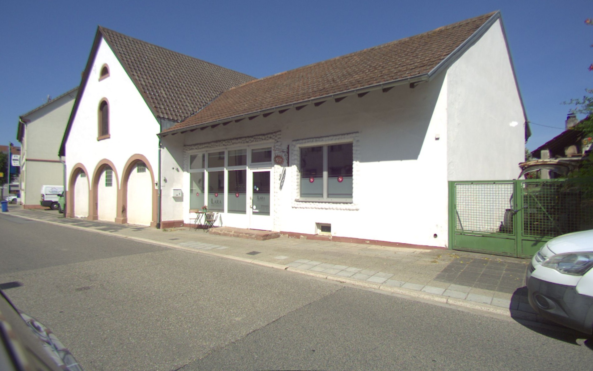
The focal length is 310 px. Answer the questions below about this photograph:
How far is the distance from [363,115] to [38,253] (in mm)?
9120

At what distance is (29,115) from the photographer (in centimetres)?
2900

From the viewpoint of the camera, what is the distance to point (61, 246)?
8.85 m

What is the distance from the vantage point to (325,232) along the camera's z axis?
31.1ft

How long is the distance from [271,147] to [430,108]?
510 cm

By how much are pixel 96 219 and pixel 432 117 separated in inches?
690

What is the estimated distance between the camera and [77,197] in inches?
743

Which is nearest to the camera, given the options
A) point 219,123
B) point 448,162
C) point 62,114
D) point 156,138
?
point 448,162

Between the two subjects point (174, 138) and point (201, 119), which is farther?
point (174, 138)

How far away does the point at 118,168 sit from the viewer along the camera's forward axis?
15.3 m

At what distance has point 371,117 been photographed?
8437 millimetres

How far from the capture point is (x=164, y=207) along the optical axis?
12990 mm

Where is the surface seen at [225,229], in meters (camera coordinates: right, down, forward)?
(-2.41, 1.59, 11.13)

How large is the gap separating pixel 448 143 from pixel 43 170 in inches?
1398

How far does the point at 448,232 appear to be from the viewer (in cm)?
726

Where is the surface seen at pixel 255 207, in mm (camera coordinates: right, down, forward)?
(-1311, 808, 11035)

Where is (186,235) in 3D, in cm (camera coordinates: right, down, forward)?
(-374, 175, 1087)

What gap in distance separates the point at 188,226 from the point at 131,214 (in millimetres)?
3660

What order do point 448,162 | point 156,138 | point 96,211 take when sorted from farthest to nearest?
point 96,211
point 156,138
point 448,162

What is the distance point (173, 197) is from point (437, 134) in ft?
34.6

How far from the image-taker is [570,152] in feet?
52.9

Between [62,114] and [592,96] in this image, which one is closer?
[592,96]

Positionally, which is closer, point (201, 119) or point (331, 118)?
point (331, 118)
